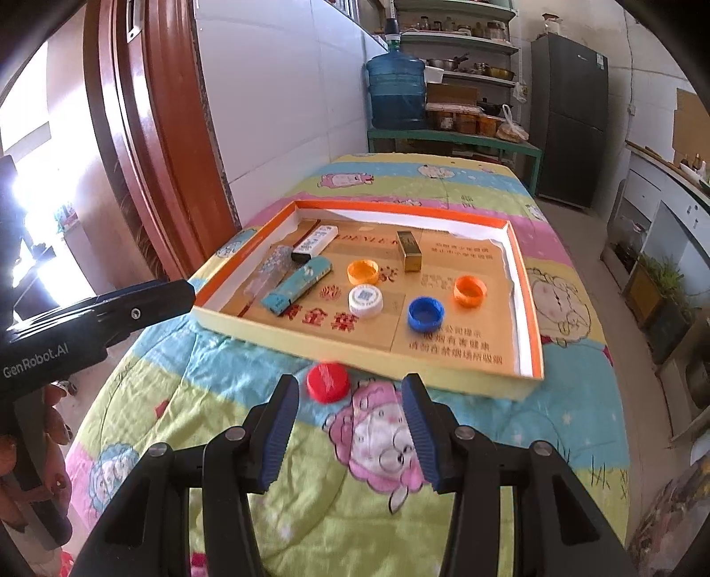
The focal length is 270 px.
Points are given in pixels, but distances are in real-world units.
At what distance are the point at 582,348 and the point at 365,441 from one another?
0.711 feet

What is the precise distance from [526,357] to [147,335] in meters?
0.379

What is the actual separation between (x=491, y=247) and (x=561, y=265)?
10.6 cm

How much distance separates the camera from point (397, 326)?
0.748 ft

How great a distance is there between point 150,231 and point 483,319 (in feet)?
1.598

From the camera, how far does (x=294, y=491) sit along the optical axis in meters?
0.141

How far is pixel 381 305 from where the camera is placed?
0.780ft

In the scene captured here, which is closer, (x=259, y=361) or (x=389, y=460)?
(x=389, y=460)

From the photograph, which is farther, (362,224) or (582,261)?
(582,261)

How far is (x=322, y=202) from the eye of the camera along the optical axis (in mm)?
361

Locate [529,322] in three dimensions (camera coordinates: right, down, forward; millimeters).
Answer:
(144, 10, 188)

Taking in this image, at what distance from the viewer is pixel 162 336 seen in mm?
245

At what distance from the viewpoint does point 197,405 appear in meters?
0.186

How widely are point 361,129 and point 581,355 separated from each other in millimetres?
1118

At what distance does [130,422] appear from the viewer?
0.171m

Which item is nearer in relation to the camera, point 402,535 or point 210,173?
point 402,535

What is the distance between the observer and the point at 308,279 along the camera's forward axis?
264mm

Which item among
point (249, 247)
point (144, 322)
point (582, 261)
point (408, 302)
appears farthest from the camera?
point (582, 261)

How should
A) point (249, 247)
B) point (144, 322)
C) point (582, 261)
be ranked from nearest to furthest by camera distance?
point (144, 322), point (249, 247), point (582, 261)

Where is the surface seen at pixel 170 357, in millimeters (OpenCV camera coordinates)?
(-180, 47, 223)

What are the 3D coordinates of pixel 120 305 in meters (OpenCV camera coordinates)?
(-0.106, -0.002, 0.091)

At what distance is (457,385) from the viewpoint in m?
0.173

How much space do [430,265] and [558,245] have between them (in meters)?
0.228
